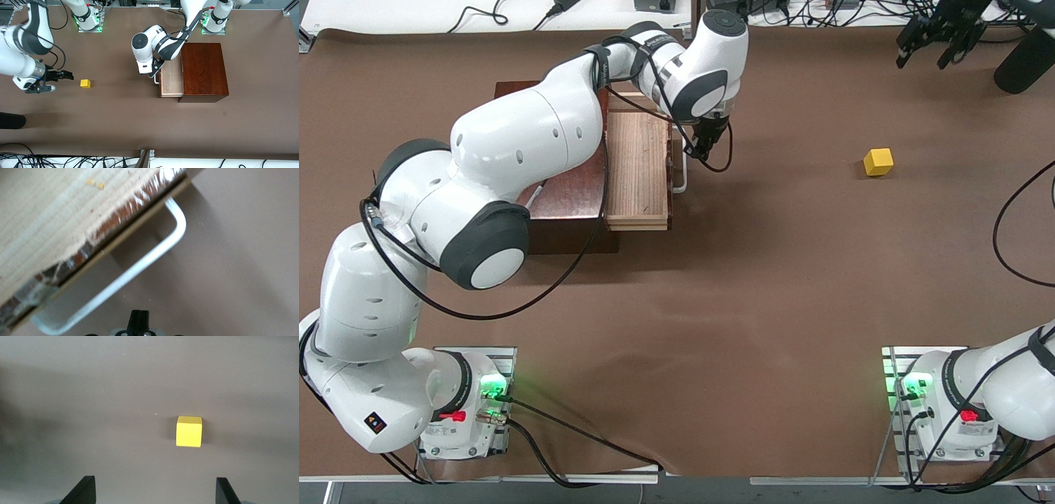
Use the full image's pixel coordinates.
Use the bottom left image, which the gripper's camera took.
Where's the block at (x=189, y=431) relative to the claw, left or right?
Right, no doubt.
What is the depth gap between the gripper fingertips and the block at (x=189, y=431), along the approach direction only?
Approx. 24 cm.
